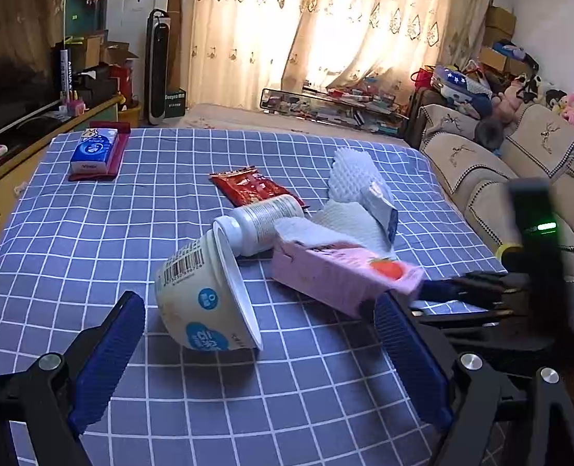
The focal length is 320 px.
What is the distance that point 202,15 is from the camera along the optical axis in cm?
224.6

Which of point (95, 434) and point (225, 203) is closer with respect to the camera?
point (95, 434)

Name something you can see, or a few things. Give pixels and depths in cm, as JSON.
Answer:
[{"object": "cup", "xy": [206, 291], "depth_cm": 17.6}]

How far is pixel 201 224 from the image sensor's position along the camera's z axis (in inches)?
12.93

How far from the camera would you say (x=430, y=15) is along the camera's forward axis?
2.186 meters

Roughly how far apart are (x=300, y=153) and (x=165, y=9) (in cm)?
233.9

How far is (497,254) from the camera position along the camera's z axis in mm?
481

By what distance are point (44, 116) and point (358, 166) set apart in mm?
1747

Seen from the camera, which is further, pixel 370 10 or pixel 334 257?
pixel 370 10

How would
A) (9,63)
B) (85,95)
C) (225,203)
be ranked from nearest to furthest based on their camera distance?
(225,203), (9,63), (85,95)

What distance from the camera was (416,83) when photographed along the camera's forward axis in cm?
250.3

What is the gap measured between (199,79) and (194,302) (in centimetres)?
288.4

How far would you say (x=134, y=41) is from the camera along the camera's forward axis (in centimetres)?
190.6

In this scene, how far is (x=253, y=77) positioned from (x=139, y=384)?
2.843 m

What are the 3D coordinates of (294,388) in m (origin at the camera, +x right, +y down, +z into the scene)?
(0.007, 0.110, 0.208)

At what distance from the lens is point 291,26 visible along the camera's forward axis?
2.352 m

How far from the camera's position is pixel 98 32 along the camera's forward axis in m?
1.560

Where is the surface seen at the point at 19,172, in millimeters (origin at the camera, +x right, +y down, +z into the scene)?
(-1161, -249, 1016)
